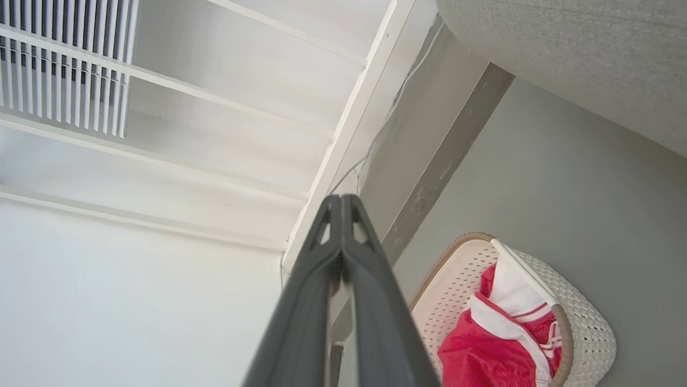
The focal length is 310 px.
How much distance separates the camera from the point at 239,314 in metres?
0.920

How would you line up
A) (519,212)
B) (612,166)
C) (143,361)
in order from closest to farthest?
1. (612,166)
2. (519,212)
3. (143,361)

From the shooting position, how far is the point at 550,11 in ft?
0.704

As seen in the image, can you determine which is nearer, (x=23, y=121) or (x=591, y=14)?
(x=591, y=14)

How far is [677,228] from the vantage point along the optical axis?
0.353m

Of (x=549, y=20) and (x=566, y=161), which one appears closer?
(x=549, y=20)

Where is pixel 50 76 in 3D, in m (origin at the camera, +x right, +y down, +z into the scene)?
(-0.629, -0.251, 0.608)

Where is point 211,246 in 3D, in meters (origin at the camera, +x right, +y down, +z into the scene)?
(-0.390, 0.156, 0.918)

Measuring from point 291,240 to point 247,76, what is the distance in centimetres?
51.6

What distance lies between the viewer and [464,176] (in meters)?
0.698

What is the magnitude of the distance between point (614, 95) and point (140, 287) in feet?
3.298

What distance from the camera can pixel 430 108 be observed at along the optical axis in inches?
30.14

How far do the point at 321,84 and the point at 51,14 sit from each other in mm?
657

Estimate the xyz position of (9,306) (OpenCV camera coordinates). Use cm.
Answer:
(-80.3, 27.5, 68.9)

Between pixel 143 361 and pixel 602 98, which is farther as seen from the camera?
pixel 143 361

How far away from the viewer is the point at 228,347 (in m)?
0.892

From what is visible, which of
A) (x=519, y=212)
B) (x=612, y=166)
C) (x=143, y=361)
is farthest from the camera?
(x=143, y=361)

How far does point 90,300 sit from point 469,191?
0.965 m

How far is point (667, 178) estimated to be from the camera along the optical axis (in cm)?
37.1

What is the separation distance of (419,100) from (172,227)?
759mm

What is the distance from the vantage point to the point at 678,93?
0.526 feet

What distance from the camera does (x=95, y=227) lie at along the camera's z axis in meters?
0.798

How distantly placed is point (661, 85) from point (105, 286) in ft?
3.459
